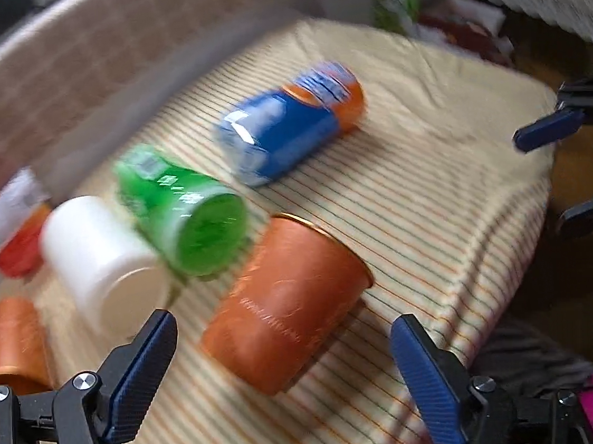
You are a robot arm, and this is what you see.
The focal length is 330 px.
[request] If the two vertical halves of the frame changed places, would the smaller orange cup near 12,346 be found to the left of the centre line?
1) no
2) yes
[reply] 1
[request] Is it true that the red-and-white cup near 15,225 is closer to the camera than the large orange cup near 287,304?
1) no
2) yes
[reply] 1
[request] Would a gripper entering from the right border of the photo reach the green cup near 184,209 sooner than one entering from the left border?
1) yes
2) no
[reply] 2
[request] Told to pick the object farther right in the photo, which should the robot choose: the cushioned backrest near 68,56 or the blue-and-orange cup near 295,125?
1) the blue-and-orange cup
2) the cushioned backrest
[reply] 1
[request] Moving the striped cloth near 437,193 the greatest distance sideways to touch a side border, which border, right or left, would it touch?
1) right
2) left
[reply] 2
[request] Which side of the image, left or right, is farther from the cushioned backrest near 68,56?
1) right
2) left
[reply] 1
